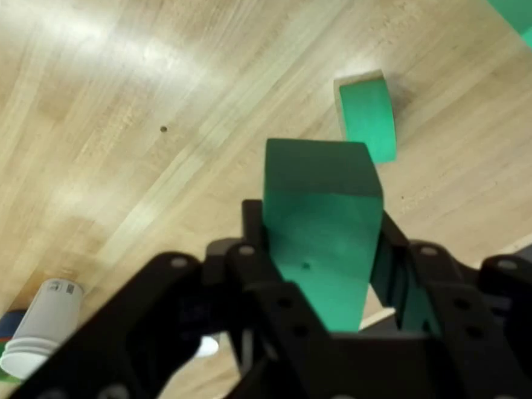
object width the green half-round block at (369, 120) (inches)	1.5
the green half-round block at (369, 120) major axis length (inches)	2.9
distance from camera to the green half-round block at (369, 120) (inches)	13.8
